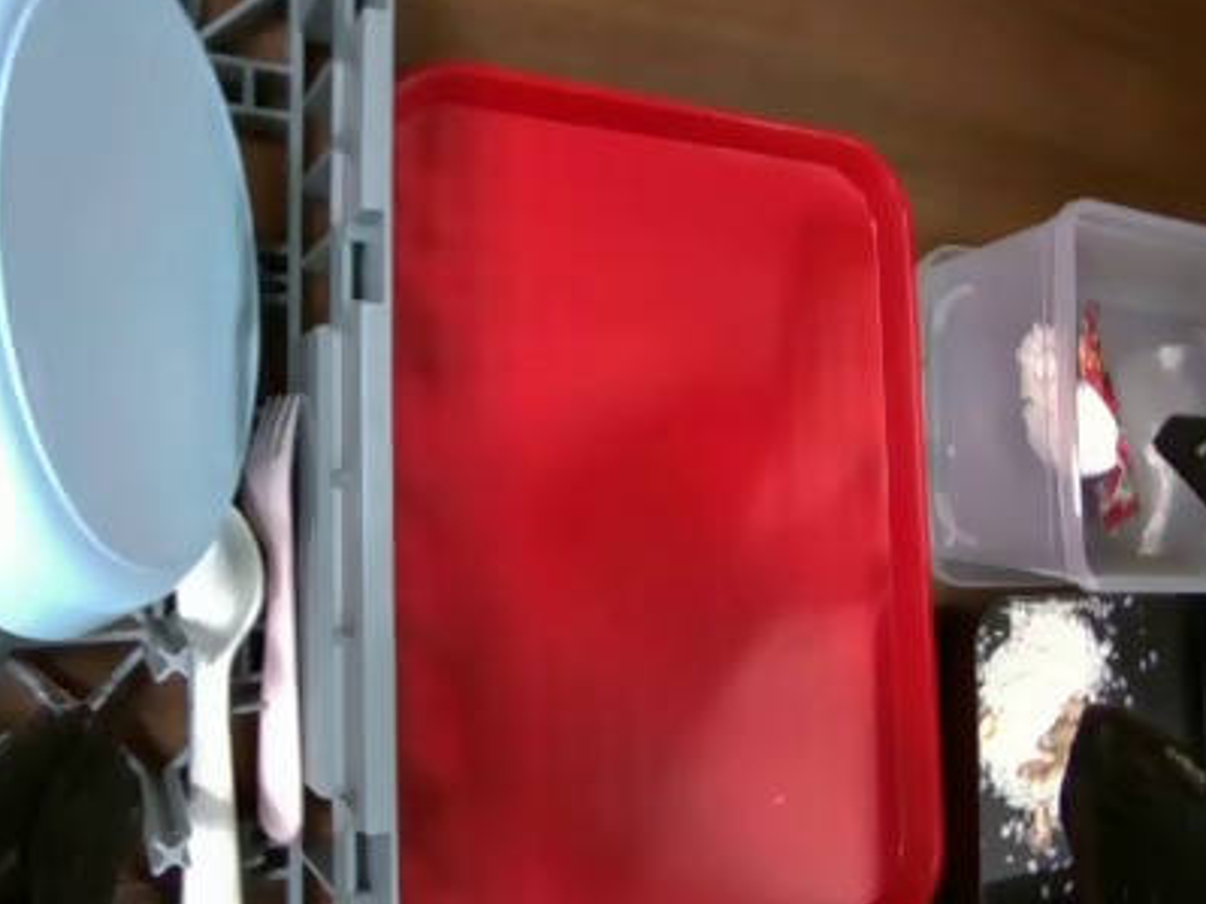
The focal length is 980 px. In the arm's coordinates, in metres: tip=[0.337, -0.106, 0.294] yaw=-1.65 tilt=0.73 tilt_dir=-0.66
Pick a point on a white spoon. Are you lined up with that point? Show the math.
White spoon: at (222, 588)
Where the gripper would land if lowered vertically: (244, 597)
Gap right in the image ≈ -0.006 m
Gap up in the image ≈ 0.004 m
Image right, in the arm's axes = (cos(yaw), sin(yaw)) = (cos(-1.65), sin(-1.65)) = (-0.079, -0.997)
Image up, in the arm's axes = (-sin(yaw), cos(yaw)) = (0.997, -0.079)
Move = gap right * image right + gap up * image up = -0.006 * (-0.079, -0.997) + 0.004 * (0.997, -0.079) = (0.004, 0.006) m
Target = tip + move = (0.337, -0.106) + (0.004, 0.006) = (0.341, -0.100) m
Length of the move = sqrt(0.004^2 + 0.006^2) = 0.007 m
Lined up (within 0.02 m)? 0.007 < 0.02, so yes
